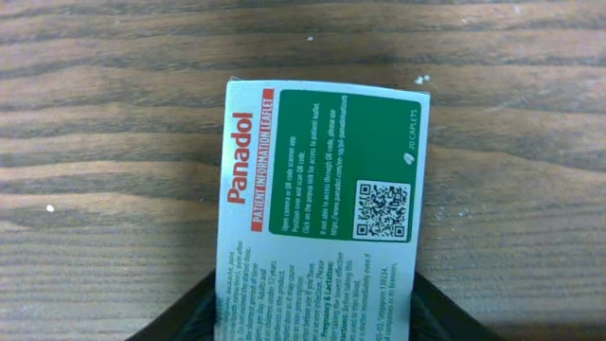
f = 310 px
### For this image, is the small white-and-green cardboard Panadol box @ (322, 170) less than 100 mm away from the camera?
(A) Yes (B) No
A

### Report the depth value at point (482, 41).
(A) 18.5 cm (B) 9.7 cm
B

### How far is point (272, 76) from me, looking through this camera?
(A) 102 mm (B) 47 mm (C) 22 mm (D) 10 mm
A

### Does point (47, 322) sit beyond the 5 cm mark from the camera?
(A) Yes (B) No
A

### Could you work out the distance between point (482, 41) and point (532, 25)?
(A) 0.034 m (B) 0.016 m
B

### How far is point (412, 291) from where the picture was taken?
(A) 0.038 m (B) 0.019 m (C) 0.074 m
C

